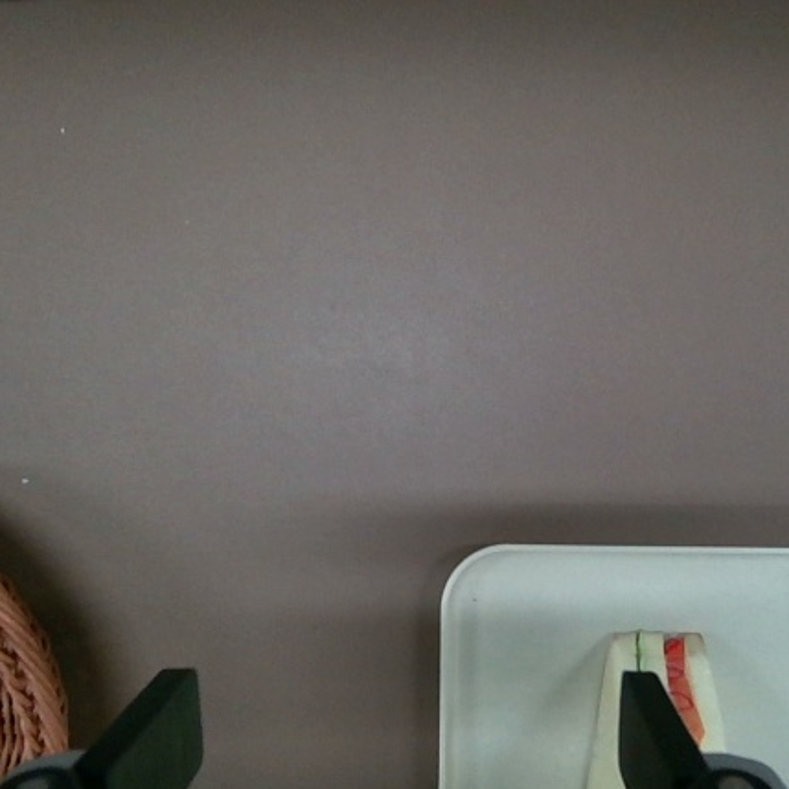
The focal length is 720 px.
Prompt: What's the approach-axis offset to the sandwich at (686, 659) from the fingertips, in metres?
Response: 0.191 meters or so.

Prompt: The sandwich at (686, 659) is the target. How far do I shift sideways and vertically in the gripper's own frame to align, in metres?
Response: Move 0.126 meters to the right and 0.088 meters down.

